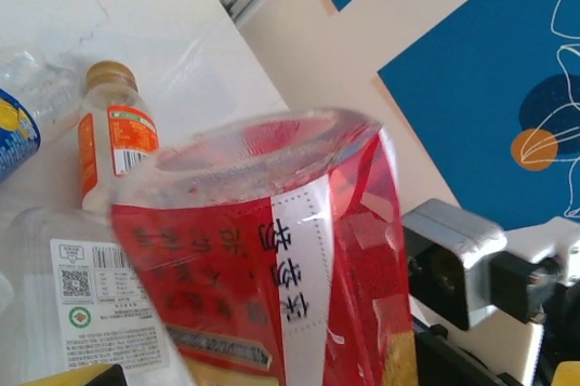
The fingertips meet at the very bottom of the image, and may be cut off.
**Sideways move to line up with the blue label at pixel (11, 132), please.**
Left 18.9 centimeters.

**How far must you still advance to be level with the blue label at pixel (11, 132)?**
About 17.5 centimeters.

